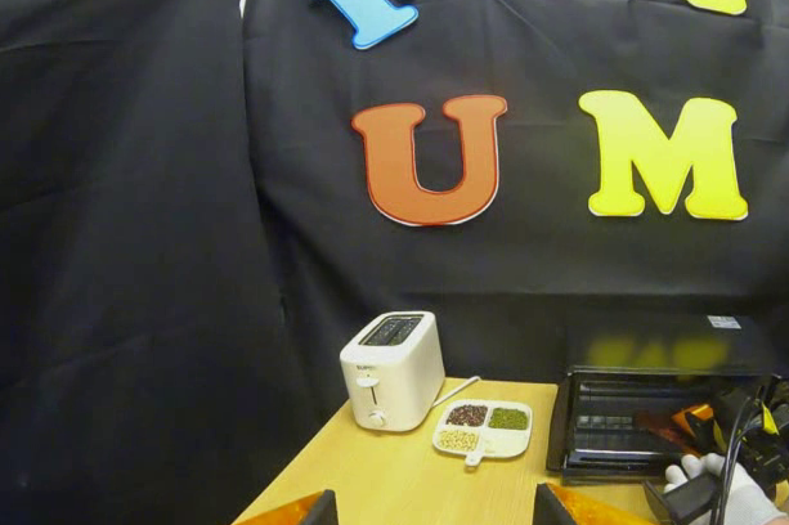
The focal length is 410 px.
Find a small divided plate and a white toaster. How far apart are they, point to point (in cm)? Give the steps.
Small divided plate: pixel (469, 435), depth ≈ 61.0 cm
White toaster: pixel (394, 351), depth ≈ 61.1 cm
Gap in the image plane ≈ 18.6 cm
Depth gap = 61.1 − 61.0 = 0.1 cm
Distance = √(gap in the image plane² + depth gap²) = √(18.6² + 0.1²) = 18.6 cm
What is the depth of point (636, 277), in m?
0.724
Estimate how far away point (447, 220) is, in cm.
77.5
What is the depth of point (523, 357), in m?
0.832
